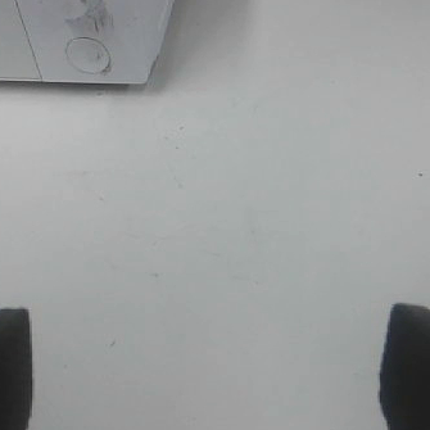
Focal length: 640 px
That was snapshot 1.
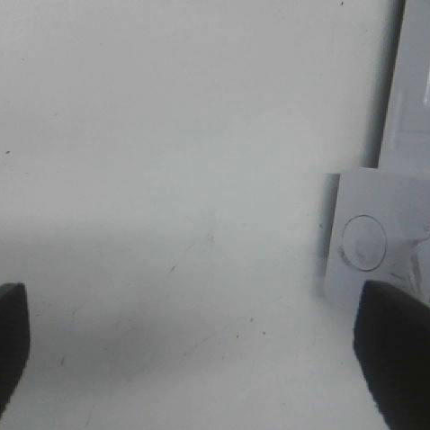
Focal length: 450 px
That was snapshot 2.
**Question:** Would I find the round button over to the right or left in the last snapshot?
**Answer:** Right.

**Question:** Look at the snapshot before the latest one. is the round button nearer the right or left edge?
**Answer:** Left.

